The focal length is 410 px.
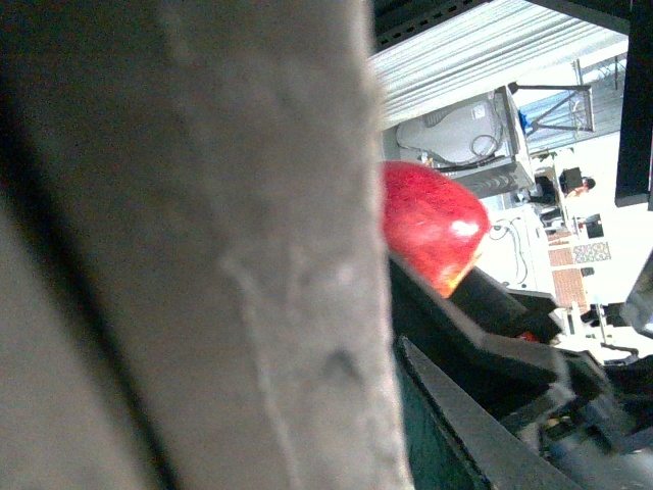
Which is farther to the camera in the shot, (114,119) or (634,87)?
(634,87)

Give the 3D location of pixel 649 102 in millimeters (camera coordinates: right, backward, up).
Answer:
(375, -467, 170)

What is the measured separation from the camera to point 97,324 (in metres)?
0.068

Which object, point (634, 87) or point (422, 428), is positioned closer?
point (422, 428)

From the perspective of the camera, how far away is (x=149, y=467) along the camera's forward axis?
0.238 feet

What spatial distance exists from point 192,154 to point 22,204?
0.086 ft

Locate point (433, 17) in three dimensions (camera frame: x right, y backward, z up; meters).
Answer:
(0.176, -0.662, 0.379)

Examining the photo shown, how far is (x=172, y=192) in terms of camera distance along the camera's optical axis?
0.064 meters

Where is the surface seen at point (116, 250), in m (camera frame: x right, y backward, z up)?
(-0.033, -0.065, 0.000)

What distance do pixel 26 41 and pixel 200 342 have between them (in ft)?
0.169

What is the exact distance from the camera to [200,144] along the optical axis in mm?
64

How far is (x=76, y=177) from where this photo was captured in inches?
2.43

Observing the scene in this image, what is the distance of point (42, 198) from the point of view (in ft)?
0.203

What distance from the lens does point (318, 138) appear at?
0.223ft

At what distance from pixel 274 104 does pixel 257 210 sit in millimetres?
17

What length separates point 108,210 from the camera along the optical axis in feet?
0.208

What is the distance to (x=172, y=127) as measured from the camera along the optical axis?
2.47 inches

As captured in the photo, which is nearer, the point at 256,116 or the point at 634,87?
the point at 256,116

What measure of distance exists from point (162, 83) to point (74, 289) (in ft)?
0.117
